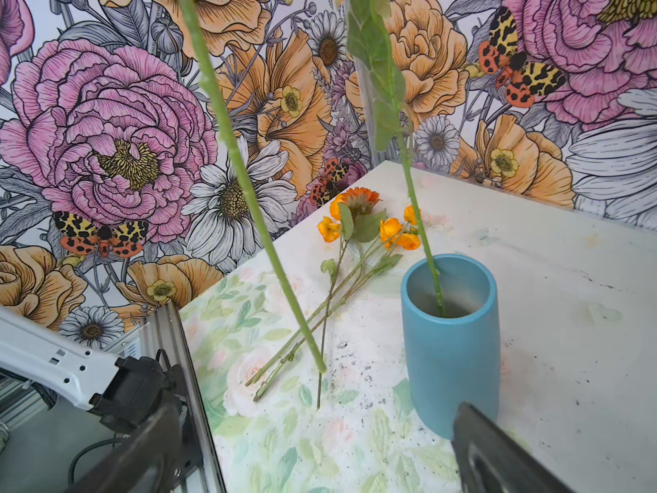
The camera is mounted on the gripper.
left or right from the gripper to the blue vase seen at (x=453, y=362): right
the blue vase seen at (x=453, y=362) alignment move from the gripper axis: right by 12 centimeters / down by 9 centimeters
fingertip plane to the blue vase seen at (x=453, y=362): 11 centimeters
